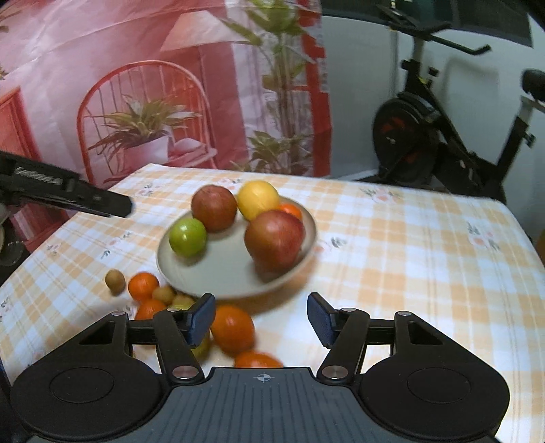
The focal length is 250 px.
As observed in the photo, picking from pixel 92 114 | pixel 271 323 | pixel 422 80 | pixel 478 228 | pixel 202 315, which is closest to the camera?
pixel 202 315

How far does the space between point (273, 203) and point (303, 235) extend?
8.0 centimetres

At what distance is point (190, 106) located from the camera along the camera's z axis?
0.679 m

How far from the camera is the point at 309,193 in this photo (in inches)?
16.23

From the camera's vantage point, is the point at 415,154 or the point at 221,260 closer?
the point at 221,260

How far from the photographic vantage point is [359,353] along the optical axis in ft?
0.210

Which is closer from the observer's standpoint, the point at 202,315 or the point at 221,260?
the point at 202,315

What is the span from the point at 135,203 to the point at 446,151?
1.194 metres

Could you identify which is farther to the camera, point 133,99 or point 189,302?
point 133,99

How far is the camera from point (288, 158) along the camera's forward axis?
943mm

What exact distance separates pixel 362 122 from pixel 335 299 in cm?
140.7

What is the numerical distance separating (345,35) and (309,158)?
2.652ft

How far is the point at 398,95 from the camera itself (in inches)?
38.43

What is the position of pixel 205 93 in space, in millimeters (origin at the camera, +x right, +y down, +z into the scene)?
(-171, -444, 677)

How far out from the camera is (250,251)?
0.256 meters

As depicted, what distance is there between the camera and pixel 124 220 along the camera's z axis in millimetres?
425

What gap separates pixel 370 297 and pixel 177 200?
1.205 ft

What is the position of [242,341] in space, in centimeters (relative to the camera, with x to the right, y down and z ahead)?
(-1.6, 8.4, 19.6)

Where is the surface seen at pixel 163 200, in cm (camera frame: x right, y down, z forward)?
(-19.0, -7.3, 46.4)

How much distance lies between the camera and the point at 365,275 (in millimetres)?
255

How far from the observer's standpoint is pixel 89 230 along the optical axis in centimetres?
41.6

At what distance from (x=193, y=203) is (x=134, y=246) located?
0.123 m

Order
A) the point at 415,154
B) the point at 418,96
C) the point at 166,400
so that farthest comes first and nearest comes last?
the point at 415,154 → the point at 418,96 → the point at 166,400
